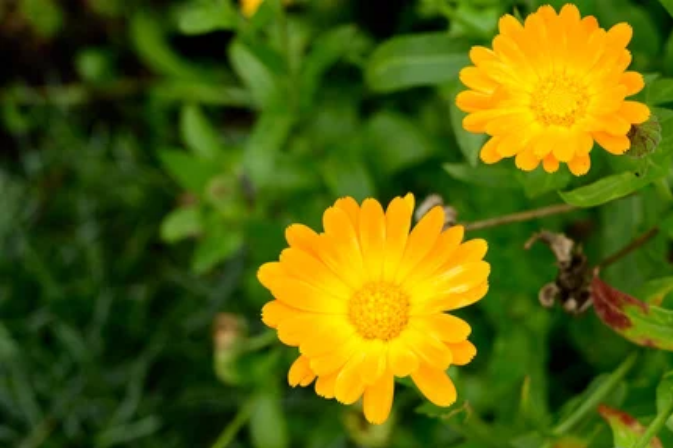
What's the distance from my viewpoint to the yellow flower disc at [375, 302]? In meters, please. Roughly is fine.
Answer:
Roughly 0.39 m.
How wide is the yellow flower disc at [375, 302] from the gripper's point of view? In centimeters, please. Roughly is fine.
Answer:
Roughly 5 cm.
